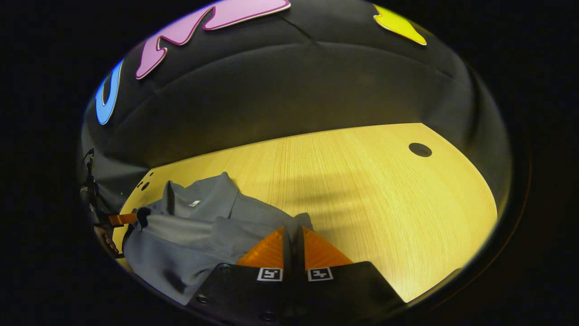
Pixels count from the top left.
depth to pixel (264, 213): 18.6 cm
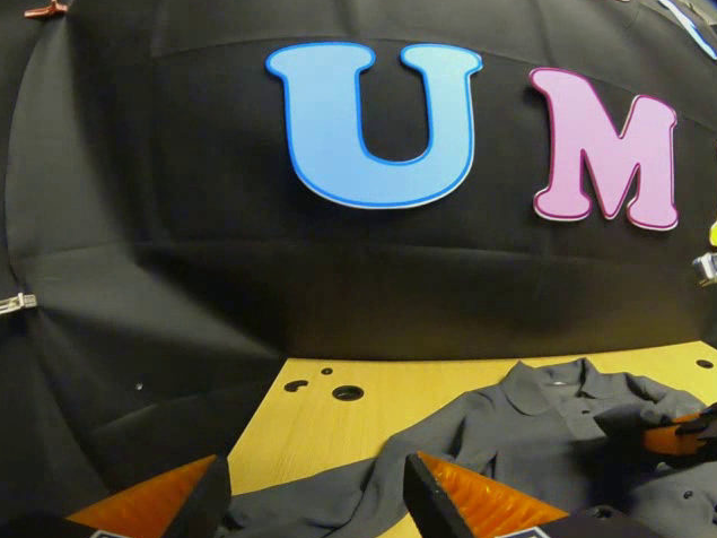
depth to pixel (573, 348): 66.5 cm
